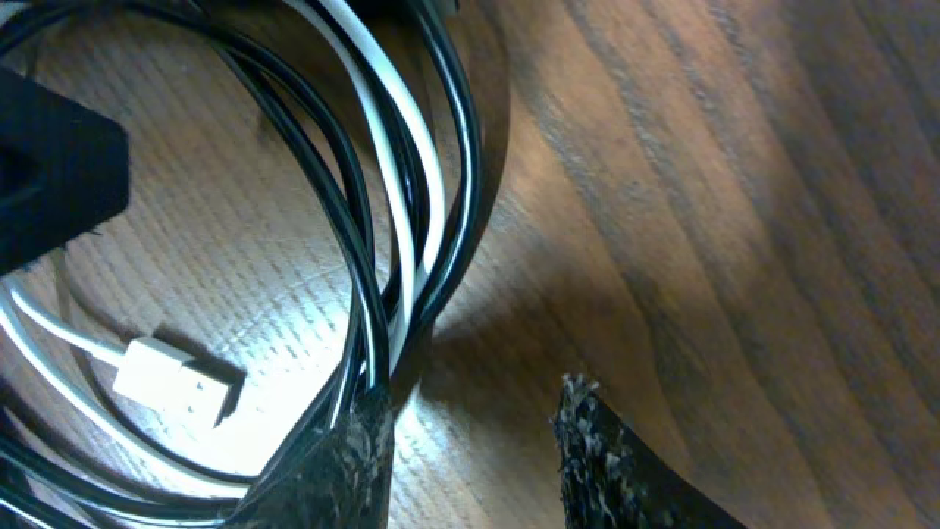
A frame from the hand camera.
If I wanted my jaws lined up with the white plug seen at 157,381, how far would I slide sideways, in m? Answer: 0.07 meters to the left.
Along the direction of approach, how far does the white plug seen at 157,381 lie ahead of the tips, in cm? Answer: Approx. 2 centimeters.
